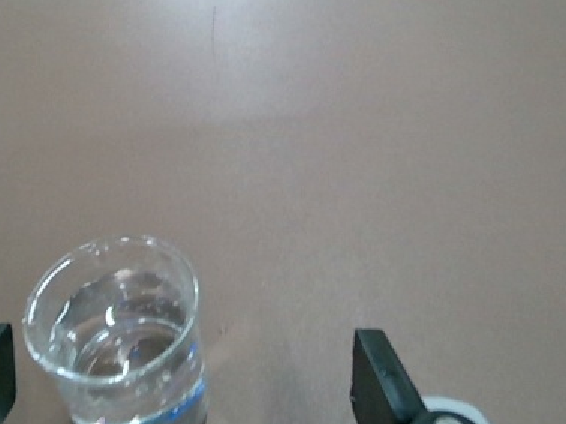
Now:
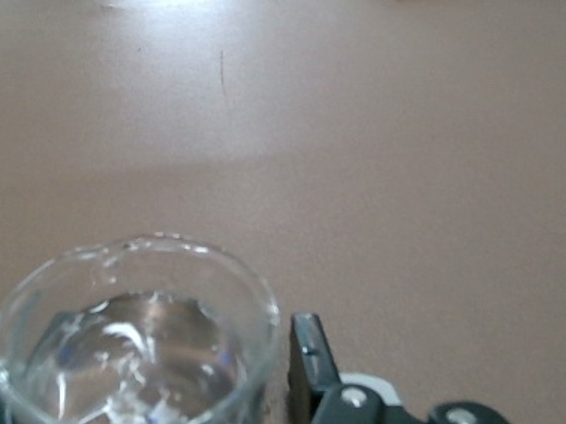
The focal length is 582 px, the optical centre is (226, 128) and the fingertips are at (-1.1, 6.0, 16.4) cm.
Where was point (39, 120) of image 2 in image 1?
[53, 78]
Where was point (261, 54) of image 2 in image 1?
[250, 11]
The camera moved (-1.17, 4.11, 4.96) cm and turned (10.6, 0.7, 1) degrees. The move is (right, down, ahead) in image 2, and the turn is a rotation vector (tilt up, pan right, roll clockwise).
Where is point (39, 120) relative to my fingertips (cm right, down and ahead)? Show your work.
Match in image 1: (53, 78)
Lens distortion: small
With the camera's turn undone = (53, 78) rotated by (-10.6, -0.7, -1) degrees = (45, 189)
Shift in y = 189 − 120 = 69 px
Pixels from centre = 189 − 128 = 61 px
Depth = (focal length × move down − pixels from centre × move ahead) / shift = (582 × 4.11 − 61 × 4.96) / 69 = (2392.02 − 302.56) / 69 = 2089.46 / 69 = 30.3 cm
Right of the camera = (x − centre x) × depth / focal length = (39 − 226) × 30.3 / 582 = -9.7 cm
Down from the camera = (y − centre y) × depth / focal length = (120 − 128) × 30.3 / 582 = -0.4 cm
Offset = (right, down, depth) − fingertips = (-9.7, -0.4, 30.3) − (-1.1, 6.0, 16.4) = (-8.6, -6.4, 13.9) cm
Would the fingertips close on that exact spot? no
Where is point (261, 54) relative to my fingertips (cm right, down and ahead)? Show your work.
Match in image 1: (250, 11)
Lens distortion: small
With the camera's turn undone = (250, 11) rotated by (-10.6, -0.7, -1) degrees = (241, 120)
Shift in y = 120 − 54 = 66 px
Pixels from centre = 120 − 128 = -8 px
Depth = (focal length × move down − pixels from centre × move ahead) / shift = (582 × 4.11 − (-8) × 4.96) / 66 = (2392.02 − (-39.68)) / 66 = 2431.7 / 66 = 36.8 cm
Right of the camera = (x − centre x) × depth / focal length = (261 − 226) × 36.8 / 582 = 2.2 cm
Down from the camera = (y − centre y) × depth / focal length = (54 − 128) × 36.8 / 582 = -4.7 cm
Offset = (right, down, depth) − fingertips = (2.2, -4.7, 36.8) − (-1.1, 6.0, 16.4) = (3.3, -10.7, 20.4) cm
Would the fingertips close on that exact spot? no
